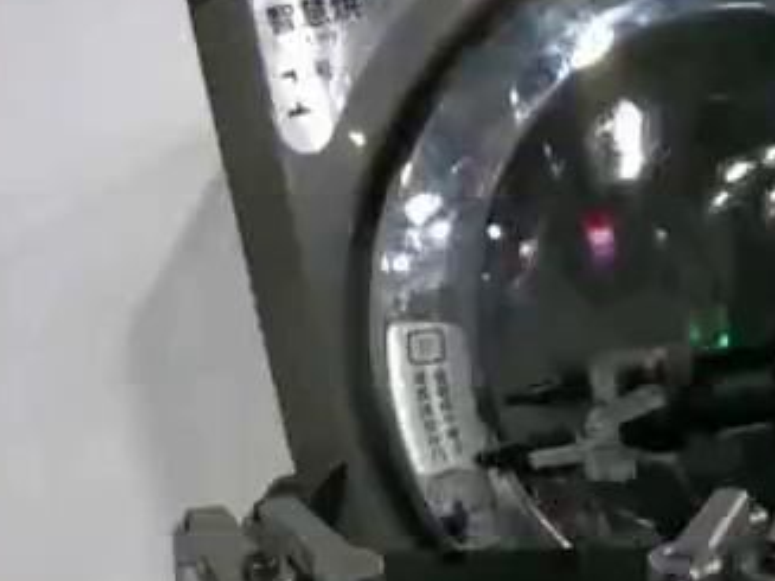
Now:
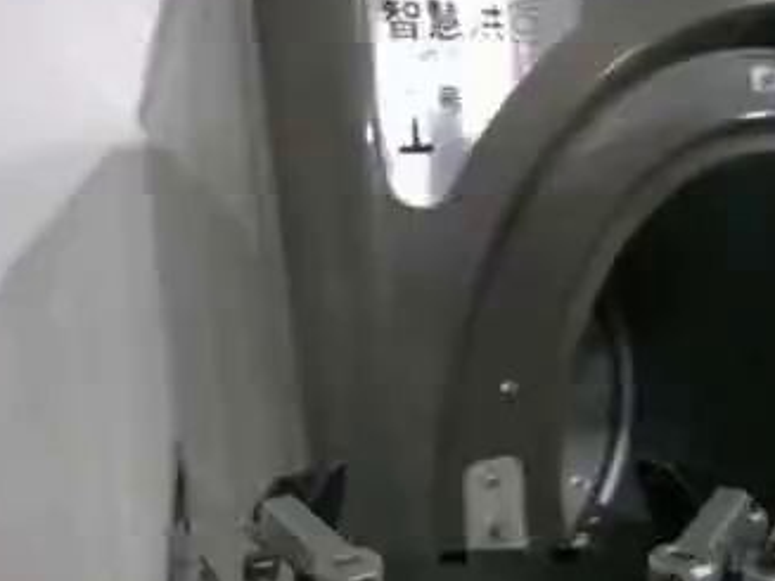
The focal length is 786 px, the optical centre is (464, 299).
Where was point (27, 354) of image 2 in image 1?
[199, 294]
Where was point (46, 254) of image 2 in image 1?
[202, 216]
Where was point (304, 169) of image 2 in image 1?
[234, 140]
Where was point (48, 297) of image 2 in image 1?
[208, 249]
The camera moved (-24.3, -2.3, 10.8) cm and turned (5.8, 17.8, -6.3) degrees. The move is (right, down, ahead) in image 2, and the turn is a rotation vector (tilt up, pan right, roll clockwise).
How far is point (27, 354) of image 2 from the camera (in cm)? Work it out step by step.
Match in image 1: (199, 294)
Lens distortion: small
Corrected for the turn = (199, 294) rotated by (-5.8, -17.8, 6.3) degrees = (-119, 331)
Shift in x = -119 - 27 = -146 px
Pixels from centre = -119 - 464 = -583 px
Depth = (focal length * move right - pixels from centre * move ahead) / shift = (786 * (-24.3) - (-583) * 10.8) / (-146) = (-19099.8 - (-6296.4)) / (-146) = -12803.4 / (-146) = 87.7 cm
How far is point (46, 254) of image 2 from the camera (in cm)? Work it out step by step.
Match in image 1: (202, 216)
Lens distortion: small
Corrected for the turn = (202, 216) rotated by (-5.8, -17.8, 6.3) degrees = (-99, 241)
Shift in x = -99 - 46 = -145 px
Pixels from centre = -99 - 464 = -563 px
Depth = (focal length * move right - pixels from centre * move ahead) / shift = (786 * (-24.3) - (-563) * 10.8) / (-145) = (-19099.8 - (-6080.4)) / (-145) = -13019.4 / (-145) = 89.8 cm
